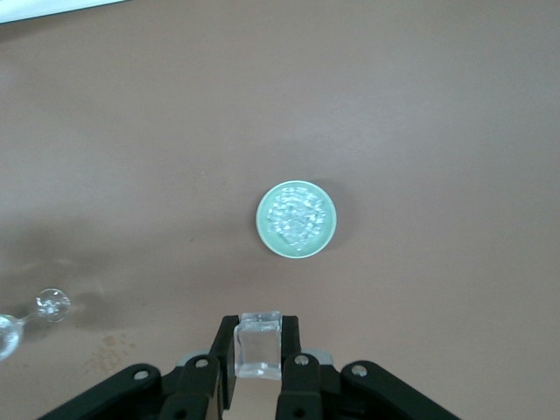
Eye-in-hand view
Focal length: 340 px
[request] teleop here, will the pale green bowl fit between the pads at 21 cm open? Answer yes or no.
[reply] Yes.
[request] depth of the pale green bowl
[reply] 60.0 cm.
